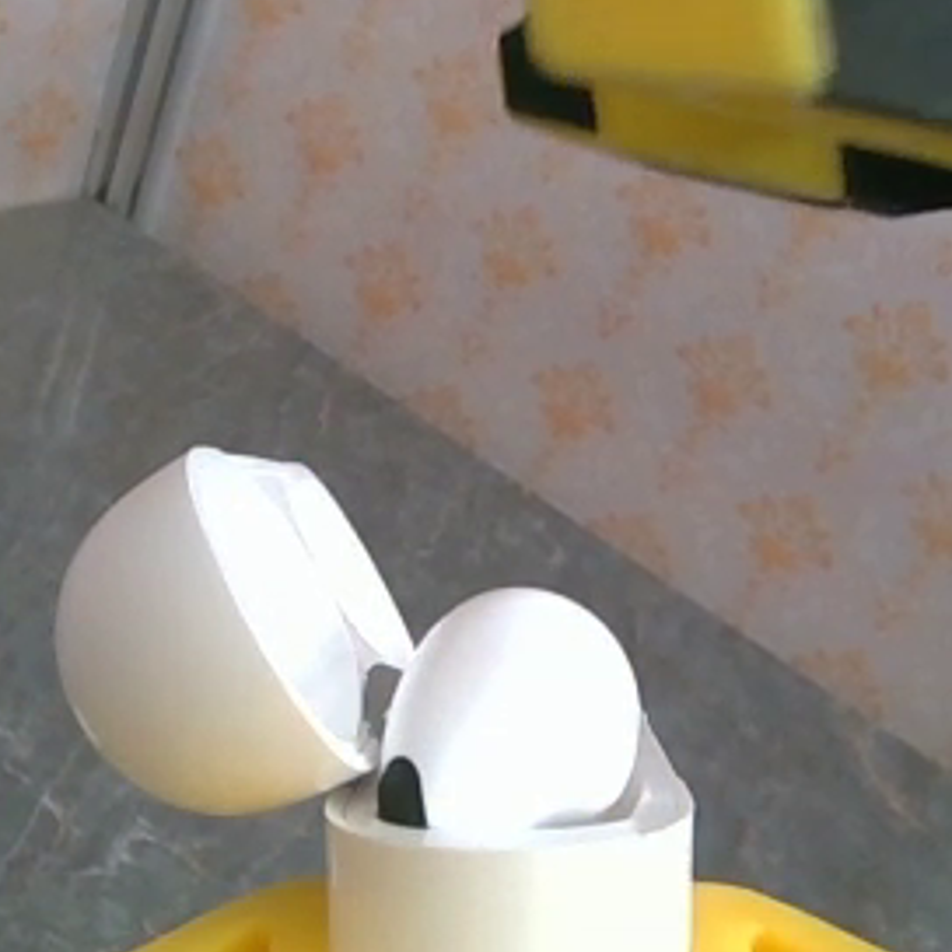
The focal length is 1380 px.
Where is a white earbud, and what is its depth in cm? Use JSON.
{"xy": [516, 719], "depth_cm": 7.6}
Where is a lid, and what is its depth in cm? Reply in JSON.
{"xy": [225, 610], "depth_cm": 7.1}
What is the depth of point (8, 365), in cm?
67.2
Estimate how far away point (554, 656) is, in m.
0.08
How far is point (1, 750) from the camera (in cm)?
47.6
